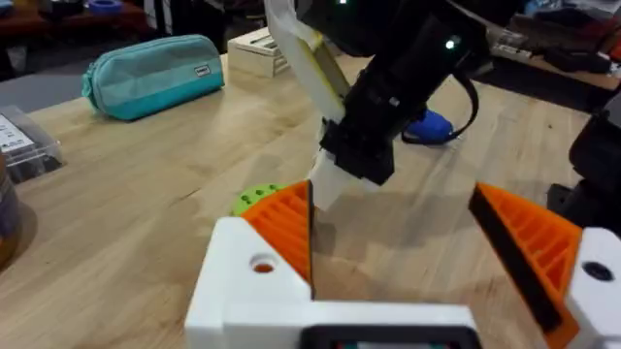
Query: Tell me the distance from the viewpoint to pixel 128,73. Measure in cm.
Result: It's 51.1 centimetres away.
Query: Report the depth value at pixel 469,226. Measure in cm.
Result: Its depth is about 42.9 centimetres.
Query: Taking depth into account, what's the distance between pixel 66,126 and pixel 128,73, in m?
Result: approx 0.118 metres
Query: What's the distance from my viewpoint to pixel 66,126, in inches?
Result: Close to 20.0 inches.
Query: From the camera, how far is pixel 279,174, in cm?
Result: Roughly 47.1 centimetres.
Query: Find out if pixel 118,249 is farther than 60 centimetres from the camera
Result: No.
